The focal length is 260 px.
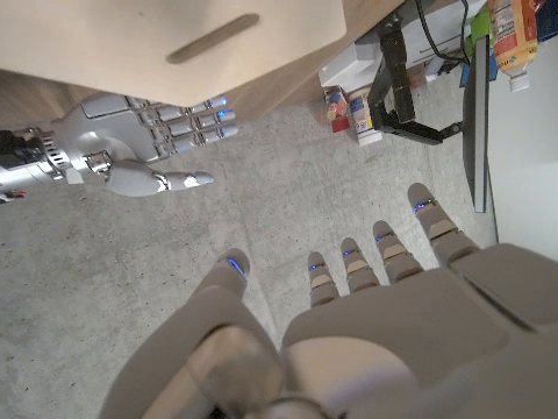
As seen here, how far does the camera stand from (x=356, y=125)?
1098mm

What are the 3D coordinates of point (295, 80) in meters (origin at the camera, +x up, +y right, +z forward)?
(0.311, 0.050, 0.695)

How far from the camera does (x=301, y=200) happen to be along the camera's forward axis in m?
1.029

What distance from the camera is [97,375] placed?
72.1 cm

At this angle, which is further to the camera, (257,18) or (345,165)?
(345,165)

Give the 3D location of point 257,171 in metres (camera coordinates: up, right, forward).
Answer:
(0.123, -0.070, 0.945)

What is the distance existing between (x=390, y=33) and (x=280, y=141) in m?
0.532

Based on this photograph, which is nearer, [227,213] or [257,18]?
[257,18]

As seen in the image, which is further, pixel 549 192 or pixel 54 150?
pixel 549 192

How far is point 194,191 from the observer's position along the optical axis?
84.5cm

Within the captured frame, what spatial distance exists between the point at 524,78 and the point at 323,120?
691mm

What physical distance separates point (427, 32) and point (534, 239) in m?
1.990

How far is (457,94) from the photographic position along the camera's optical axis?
154.8 centimetres

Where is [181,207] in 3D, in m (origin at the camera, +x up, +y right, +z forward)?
(0.003, -0.286, 0.825)

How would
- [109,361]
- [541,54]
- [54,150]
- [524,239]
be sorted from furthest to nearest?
[524,239] > [541,54] > [109,361] > [54,150]

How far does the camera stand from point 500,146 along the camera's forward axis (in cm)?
167.6

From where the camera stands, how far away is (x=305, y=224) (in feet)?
3.410

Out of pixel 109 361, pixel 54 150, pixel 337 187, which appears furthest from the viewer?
pixel 337 187

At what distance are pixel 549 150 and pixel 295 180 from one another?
172.9cm

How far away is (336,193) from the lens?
1.112 metres

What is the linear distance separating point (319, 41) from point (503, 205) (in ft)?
7.518

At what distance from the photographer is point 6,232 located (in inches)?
25.88

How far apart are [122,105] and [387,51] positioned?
48.2 cm
